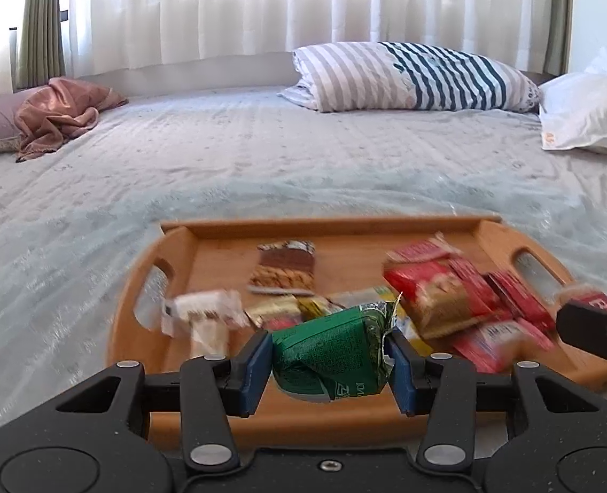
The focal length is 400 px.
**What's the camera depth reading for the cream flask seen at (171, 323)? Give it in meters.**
Not in this picture.

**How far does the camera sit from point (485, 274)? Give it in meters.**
0.324

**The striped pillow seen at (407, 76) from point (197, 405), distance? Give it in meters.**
1.237

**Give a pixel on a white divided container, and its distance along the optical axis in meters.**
White divided container not found.

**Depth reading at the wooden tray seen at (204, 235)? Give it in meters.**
0.401

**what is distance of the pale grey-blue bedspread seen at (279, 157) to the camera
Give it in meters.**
0.685

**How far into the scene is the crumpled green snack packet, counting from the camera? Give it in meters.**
0.133

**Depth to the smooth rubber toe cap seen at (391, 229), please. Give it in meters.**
Not visible.

